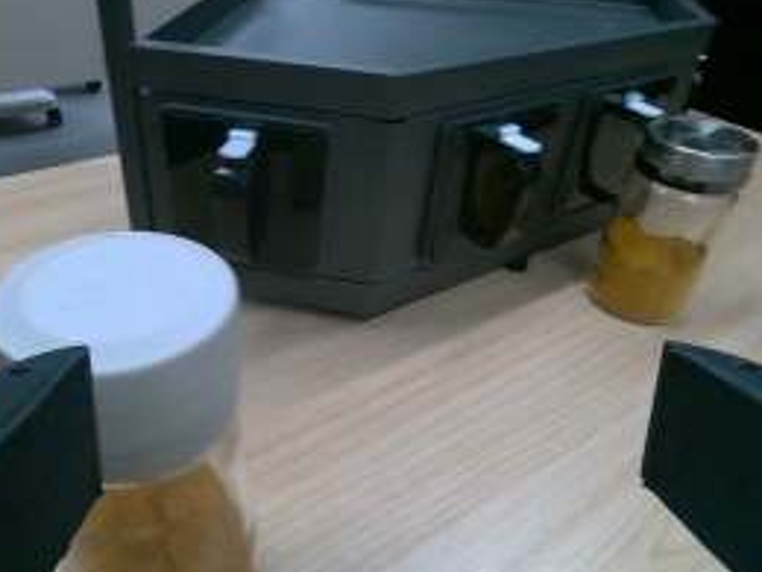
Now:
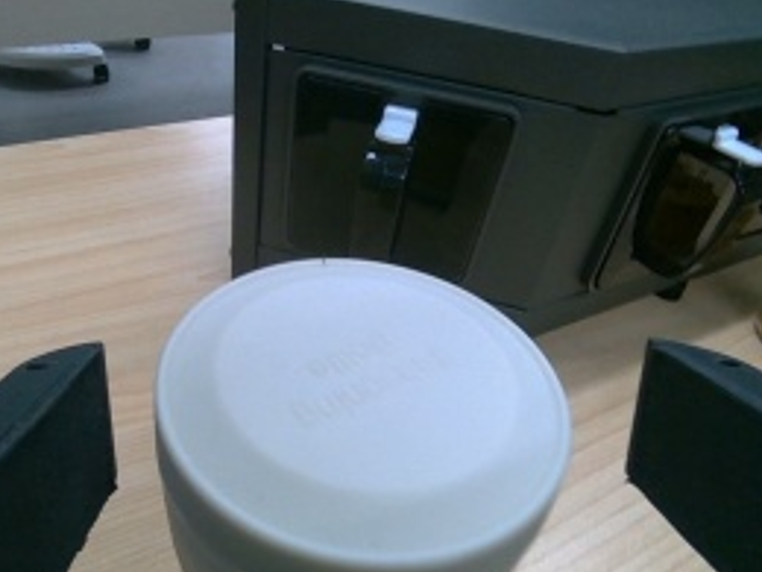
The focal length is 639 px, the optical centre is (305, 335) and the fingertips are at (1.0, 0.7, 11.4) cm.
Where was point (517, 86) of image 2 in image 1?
[324, 106]
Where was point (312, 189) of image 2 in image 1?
[187, 202]
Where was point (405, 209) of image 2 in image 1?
[267, 212]
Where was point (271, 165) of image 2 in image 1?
[153, 185]
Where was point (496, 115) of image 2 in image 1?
[314, 130]
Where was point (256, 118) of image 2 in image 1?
[136, 149]
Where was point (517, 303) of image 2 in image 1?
[364, 280]
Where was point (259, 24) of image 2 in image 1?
[126, 75]
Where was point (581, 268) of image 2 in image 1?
[416, 248]
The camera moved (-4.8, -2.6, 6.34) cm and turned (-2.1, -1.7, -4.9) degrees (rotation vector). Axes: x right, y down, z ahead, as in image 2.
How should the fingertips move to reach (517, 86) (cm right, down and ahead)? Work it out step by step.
Match in image 1: (324, 106)
Lens distortion: small
Without the rotation = (324, 106) rotated by (2.1, 1.7, 4.9) degrees = (364, 82)
Disparity in x = 364 - 517 = -153 px
Pixels from centre = 364 - 305 = 59 px
Depth = (focal length · move right - pixels from centre · move ahead) / disparity = (639 · (-4.8) - 59 · 6.34) / (-153) = (-3067.2 - 374.06) / (-153) = -3441.26 / (-153) = 22.5 cm
Right of the camera = (x - centre x) · depth / focal length = (517 - 305) · 22.5 / 639 = 7.5 cm
Down from the camera = (y - centre y) · depth / focal length = (86 - 335) · 22.5 / 639 = -8.8 cm
From the fingertips = (right, down, depth) - fingertips = (7.5, -8.8, 22.5) - (1.0, 0.7, 11.4) = (6.5, -9.5, 11.1) cm
Between the fingers? no
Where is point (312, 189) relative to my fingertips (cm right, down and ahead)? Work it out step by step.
Match in image 1: (187, 202)
Lens distortion: small
Without the rotation = (187, 202) rotated by (2.1, 1.7, 4.9) degrees = (218, 169)
Disparity in x = 218 - 312 = -94 px
Pixels from centre = 218 - 305 = -87 px
Depth = (focal length · move right - pixels from centre · move ahead) / disparity = (639 · (-4.8) - (-87) · 6.34) / (-94) = (-3067.2 - (-551.58)) / (-94) = -2515.62 / (-94) = 26.8 cm
Right of the camera = (x - centre x) · depth / focal length = (312 - 305) · 26.8 / 639 = 0.3 cm
Down from the camera = (y - centre y) · depth / focal length = (189 - 335) · 26.8 / 639 = -6.1 cm
From the fingertips = (right, down, depth) - fingertips = (0.3, -6.1, 26.8) - (1.0, 0.7, 11.4) = (-0.7, -6.8, 15.4) cm
Between the fingers? no
